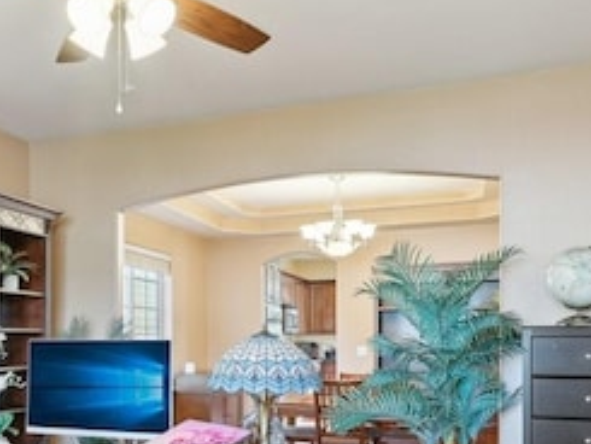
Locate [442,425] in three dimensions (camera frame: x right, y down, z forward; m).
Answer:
(0.77, 1.13, 3.89)

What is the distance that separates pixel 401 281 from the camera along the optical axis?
3983 millimetres

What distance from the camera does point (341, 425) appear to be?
3892 mm

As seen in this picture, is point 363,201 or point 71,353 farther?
point 363,201

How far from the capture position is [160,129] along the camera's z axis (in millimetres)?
4787

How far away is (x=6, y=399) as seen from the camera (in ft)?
13.7

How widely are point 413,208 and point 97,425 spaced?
612 centimetres

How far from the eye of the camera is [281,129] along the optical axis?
15.1 feet

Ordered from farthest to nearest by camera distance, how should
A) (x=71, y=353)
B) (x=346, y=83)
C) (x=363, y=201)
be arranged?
1. (x=363, y=201)
2. (x=346, y=83)
3. (x=71, y=353)

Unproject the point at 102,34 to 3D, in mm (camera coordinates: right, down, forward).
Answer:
(-640, -600, 2285)

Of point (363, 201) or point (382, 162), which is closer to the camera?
point (382, 162)

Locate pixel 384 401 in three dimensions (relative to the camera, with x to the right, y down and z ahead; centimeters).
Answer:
(47, 101, 391)

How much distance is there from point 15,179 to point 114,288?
3.49ft

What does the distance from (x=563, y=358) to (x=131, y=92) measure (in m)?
2.72

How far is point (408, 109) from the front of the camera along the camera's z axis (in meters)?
4.44

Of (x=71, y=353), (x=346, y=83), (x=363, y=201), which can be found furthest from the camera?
(x=363, y=201)

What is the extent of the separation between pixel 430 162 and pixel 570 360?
1347 millimetres

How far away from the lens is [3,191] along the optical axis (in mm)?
4559

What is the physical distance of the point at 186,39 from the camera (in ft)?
11.6

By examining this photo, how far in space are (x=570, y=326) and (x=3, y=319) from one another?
332 centimetres

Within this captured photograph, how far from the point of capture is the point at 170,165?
4730 millimetres

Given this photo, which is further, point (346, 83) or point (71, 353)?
point (346, 83)

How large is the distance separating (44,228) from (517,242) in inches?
114
